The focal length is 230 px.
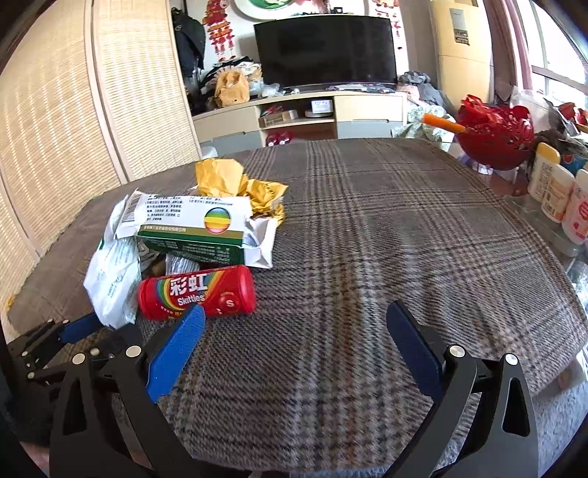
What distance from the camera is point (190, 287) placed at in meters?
0.140

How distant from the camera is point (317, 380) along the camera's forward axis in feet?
0.362

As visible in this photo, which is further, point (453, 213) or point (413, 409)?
point (453, 213)

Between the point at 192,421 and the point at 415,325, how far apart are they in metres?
0.133

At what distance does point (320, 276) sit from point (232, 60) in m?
1.875

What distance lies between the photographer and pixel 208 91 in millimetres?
1316

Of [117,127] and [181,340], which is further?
[117,127]

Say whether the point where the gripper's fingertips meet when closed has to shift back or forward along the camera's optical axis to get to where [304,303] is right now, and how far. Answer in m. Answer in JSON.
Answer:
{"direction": "forward", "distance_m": 0.025}

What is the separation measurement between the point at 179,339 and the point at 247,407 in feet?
0.199

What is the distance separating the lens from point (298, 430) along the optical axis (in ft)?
0.290

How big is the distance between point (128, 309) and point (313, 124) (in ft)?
5.005

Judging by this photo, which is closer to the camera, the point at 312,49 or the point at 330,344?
the point at 330,344

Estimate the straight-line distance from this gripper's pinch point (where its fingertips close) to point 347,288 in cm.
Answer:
4.8

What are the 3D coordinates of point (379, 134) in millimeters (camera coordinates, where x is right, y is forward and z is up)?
(563, 1288, 702)

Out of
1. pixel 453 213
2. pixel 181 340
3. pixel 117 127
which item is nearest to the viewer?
pixel 181 340

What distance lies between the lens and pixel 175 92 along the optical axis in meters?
0.774

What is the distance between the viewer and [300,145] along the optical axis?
45.3cm

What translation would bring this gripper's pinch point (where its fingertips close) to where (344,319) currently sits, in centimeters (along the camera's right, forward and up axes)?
(3.2, 1.0, -1.4)

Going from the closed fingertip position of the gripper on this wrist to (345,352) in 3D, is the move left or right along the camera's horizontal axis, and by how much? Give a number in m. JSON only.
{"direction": "right", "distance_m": 0.030}

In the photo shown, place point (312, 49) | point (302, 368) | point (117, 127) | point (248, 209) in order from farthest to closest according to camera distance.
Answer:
point (312, 49)
point (117, 127)
point (248, 209)
point (302, 368)

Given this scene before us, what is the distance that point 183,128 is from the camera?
2.914ft

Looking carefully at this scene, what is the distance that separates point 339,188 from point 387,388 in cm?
23.4

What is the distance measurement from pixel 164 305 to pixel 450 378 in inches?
6.61

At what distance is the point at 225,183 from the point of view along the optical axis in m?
0.179

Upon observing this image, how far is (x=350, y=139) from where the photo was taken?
45.5 centimetres

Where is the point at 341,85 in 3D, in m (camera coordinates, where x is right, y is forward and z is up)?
(0.320, 1.229, 1.044)

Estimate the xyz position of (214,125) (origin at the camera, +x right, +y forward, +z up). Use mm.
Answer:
(-527, 1311, 781)
